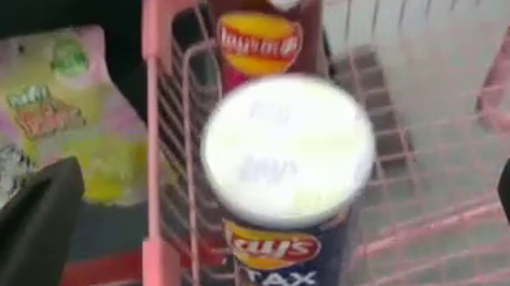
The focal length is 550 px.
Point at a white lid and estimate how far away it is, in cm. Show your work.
Pixel: (287, 143)
Edge pixels: (201, 151), (373, 151)
Size in pixels = 373 - 201 = 172 px
Actual size ≈ 6.8 cm
Depth = focal length × actual size / size in pixels = 550 × 6.8 / 172 = 21.7 cm
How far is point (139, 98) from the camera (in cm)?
67.3
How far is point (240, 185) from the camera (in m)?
0.211
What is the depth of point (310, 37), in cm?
32.3
